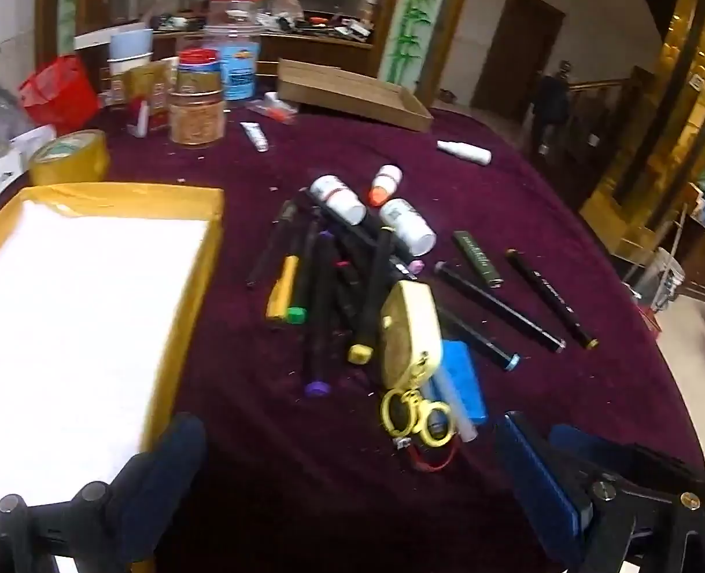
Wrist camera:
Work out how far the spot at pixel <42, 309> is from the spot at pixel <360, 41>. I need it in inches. 53.5 inches
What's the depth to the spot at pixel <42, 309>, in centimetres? 19.6 centimetres
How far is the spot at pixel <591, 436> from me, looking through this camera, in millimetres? 165 millimetres
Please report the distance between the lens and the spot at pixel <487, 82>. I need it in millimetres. 4160 millimetres
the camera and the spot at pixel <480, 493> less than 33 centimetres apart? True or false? True
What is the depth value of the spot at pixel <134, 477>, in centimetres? 6.4 centimetres
